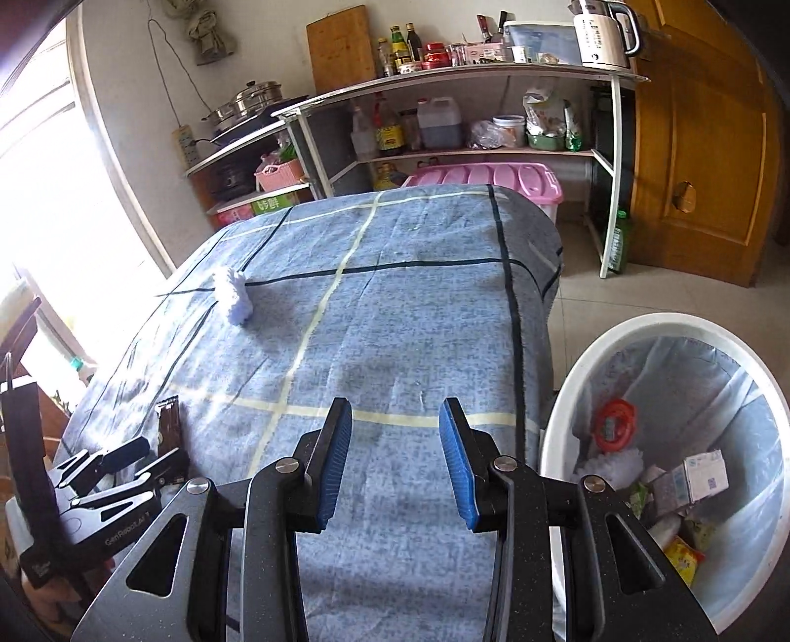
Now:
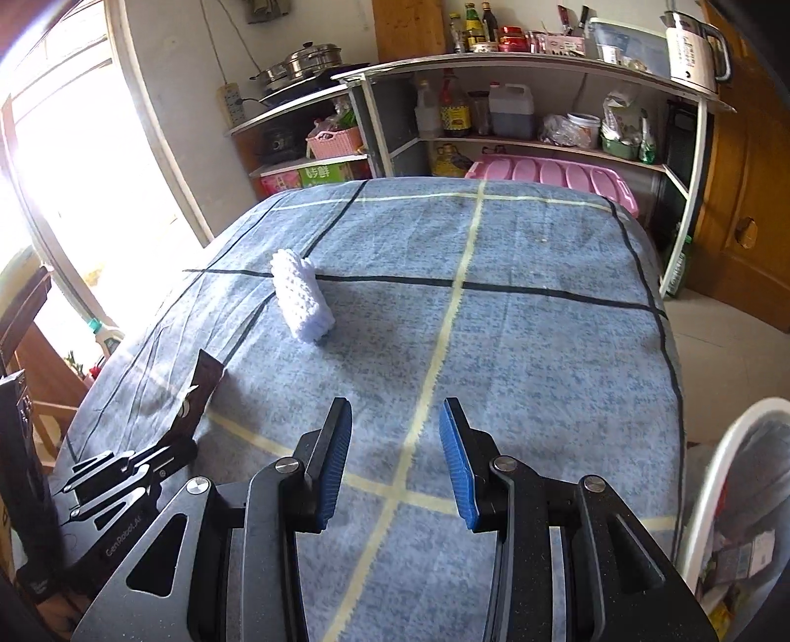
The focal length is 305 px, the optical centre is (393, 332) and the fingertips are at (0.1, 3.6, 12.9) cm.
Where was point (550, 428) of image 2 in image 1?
[384, 350]
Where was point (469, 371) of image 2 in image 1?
[335, 324]
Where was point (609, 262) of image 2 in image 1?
[466, 233]
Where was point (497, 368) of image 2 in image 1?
[354, 319]
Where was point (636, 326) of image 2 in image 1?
[480, 274]
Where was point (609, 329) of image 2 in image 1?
[451, 280]
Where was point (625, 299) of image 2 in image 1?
[476, 257]
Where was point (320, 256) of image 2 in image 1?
[251, 269]
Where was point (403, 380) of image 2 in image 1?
[292, 337]
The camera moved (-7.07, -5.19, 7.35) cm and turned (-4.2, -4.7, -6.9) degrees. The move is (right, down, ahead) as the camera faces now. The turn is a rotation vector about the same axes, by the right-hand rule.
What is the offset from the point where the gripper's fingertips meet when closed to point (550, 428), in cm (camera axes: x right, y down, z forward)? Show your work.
Same point in image 1: (384, 350)
Lens distortion: too large to triangulate
Depth: about 13.8 cm
Right of the camera: about 8.2 cm
Down from the camera: about 5.0 cm
Offset = (right, down, depth) - fingertips = (8.2, 5.0, 13.8) - (0.1, 3.6, 12.9) = (8.1, 1.4, 0.9) cm
Between the fingers? no
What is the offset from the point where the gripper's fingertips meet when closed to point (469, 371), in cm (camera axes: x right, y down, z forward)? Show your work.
Same point in image 1: (335, 324)
Lens distortion: small
Without the rotation = (335, 324) rotated by (4.2, 4.7, 6.9) degrees = (363, 296)
Disparity in x = 363 - 469 = -106 px
Pixels from centre = 363 - 393 = -30 px
Depth = (focal length * move right - pixels from centre * move ahead) / disparity = (305 * (-7.07) - (-30) * 7.35) / (-106) = (-2156.35 - (-220.5)) / (-106) = -1935.85 / (-106) = 18.3 cm
Right of the camera: about 4.7 cm
Down from the camera: about 2.4 cm
Offset = (right, down, depth) - fingertips = (4.7, 2.4, 18.3) - (0.1, 3.6, 12.9) = (4.6, -1.2, 5.4) cm
Between the fingers? no
